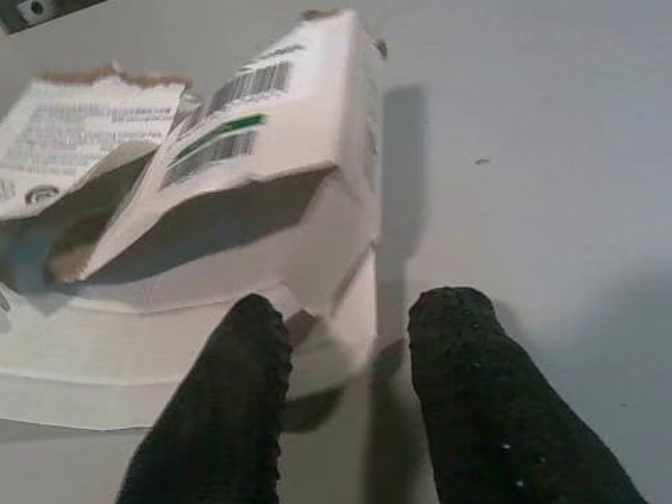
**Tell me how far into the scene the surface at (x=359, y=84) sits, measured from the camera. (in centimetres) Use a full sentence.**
The surface at (x=359, y=84) appears at a camera distance of 14.0 cm.

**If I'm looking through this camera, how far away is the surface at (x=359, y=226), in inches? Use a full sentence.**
The surface at (x=359, y=226) is at a depth of 4.5 in.

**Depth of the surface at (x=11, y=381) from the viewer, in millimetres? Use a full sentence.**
From the lens, the surface at (x=11, y=381) is about 133 mm away.

